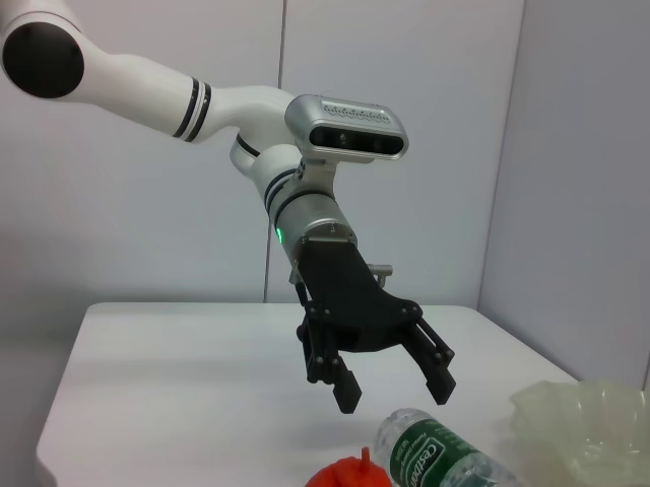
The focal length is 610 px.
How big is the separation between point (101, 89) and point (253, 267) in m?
0.482

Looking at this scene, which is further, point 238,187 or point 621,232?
point 238,187

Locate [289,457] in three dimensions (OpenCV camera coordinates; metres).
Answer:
(-0.037, 0.185, 0.537)

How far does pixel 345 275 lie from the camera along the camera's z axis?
449 millimetres

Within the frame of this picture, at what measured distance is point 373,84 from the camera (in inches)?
35.70

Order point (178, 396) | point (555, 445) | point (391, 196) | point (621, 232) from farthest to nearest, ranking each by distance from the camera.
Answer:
point (391, 196), point (621, 232), point (178, 396), point (555, 445)

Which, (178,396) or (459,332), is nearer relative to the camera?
(178,396)

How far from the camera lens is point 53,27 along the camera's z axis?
446 mm

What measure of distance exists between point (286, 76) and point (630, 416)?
60.2cm

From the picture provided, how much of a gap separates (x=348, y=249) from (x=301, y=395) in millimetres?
240

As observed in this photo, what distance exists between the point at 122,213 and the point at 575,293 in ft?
2.026

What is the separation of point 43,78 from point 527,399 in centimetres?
49.8

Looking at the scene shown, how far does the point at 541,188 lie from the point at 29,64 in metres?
0.666

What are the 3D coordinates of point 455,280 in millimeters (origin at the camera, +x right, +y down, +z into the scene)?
(206, 60, 1027)

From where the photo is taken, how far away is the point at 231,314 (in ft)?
2.880

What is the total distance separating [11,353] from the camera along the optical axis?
2.878ft

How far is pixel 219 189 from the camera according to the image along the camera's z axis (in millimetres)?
894

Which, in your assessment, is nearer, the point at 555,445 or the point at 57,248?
the point at 555,445

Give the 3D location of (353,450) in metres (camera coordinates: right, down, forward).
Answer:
(0.020, 0.186, 0.557)

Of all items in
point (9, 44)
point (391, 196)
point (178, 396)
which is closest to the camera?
point (9, 44)

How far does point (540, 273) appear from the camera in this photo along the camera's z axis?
0.863 m

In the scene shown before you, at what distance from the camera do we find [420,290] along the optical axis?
3.340 feet

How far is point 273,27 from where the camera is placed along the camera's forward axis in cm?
85.0
